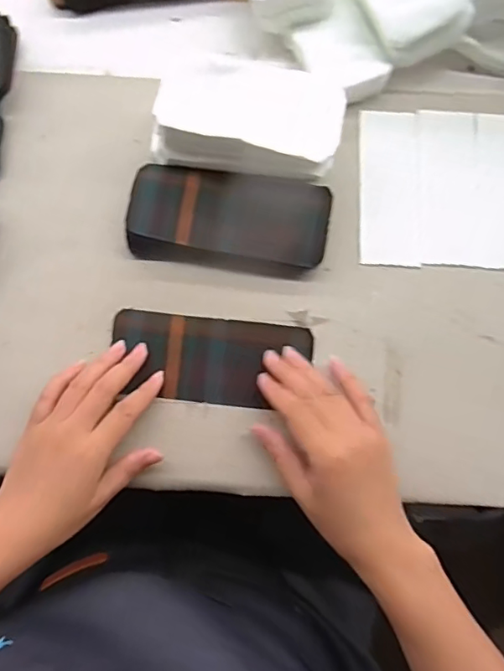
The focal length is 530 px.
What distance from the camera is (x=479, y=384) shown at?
456 mm

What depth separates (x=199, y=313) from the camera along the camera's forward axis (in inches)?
17.40

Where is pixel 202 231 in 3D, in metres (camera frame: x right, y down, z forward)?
(-0.043, -0.087, 0.439)

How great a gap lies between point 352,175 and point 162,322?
215 millimetres

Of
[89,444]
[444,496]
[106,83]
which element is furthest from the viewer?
[106,83]

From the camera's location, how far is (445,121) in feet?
1.647

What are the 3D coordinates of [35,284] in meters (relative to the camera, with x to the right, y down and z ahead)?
(-0.185, -0.044, 0.431)

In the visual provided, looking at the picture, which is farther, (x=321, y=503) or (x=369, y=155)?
(x=369, y=155)

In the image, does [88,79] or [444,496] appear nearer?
[444,496]

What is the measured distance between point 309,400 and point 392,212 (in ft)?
0.626

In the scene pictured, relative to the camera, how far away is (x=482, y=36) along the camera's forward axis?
19.66 inches

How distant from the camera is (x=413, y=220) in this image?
1.565 ft

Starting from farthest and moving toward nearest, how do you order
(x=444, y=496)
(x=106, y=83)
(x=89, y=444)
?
1. (x=106, y=83)
2. (x=444, y=496)
3. (x=89, y=444)

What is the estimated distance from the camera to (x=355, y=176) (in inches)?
19.03

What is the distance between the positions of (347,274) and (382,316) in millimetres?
46

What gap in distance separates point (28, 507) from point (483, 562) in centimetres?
56.4

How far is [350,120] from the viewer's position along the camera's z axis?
1.631ft

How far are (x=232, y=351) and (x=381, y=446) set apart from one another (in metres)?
0.133

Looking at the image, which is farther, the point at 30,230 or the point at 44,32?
the point at 44,32

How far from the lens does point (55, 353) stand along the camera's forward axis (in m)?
0.421

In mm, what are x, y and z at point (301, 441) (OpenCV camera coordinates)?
(33, 76, 384)

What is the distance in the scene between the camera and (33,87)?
473 mm

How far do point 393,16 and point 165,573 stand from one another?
498 millimetres
